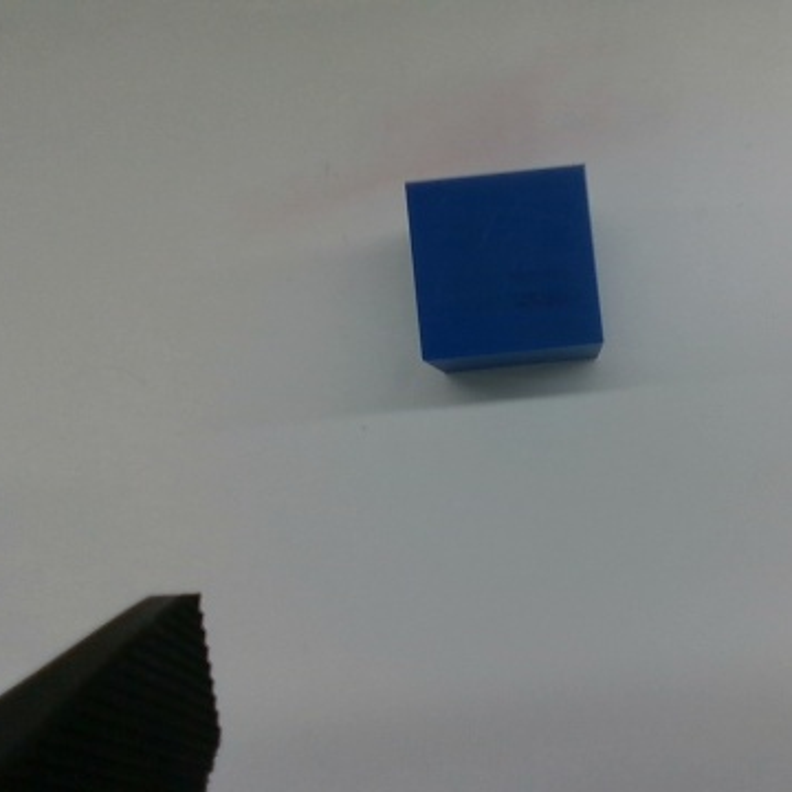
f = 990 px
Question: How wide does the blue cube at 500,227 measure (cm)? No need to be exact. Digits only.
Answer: 5

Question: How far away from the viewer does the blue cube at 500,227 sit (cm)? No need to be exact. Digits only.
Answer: 27

